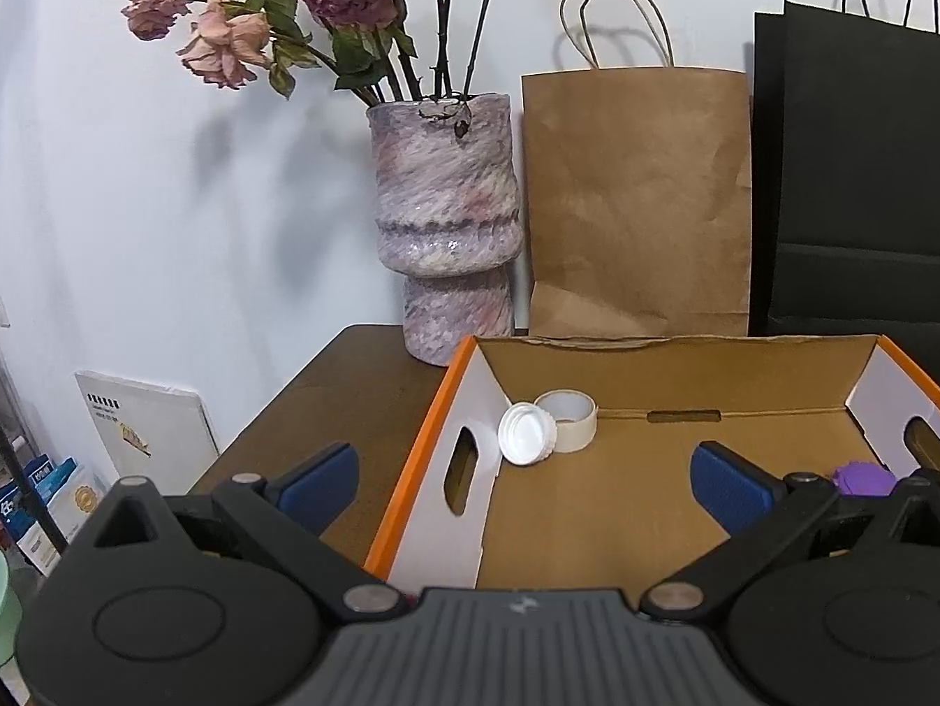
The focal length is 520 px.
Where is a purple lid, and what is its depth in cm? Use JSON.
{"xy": [856, 477], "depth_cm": 27.6}
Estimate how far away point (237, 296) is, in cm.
63.2
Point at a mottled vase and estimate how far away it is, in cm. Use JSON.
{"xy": [449, 203], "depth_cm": 40.3}
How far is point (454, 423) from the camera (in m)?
0.300
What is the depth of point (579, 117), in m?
0.435
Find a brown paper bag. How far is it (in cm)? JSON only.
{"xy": [635, 159], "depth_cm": 42.7}
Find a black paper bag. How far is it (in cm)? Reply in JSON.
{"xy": [883, 130], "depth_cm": 33.2}
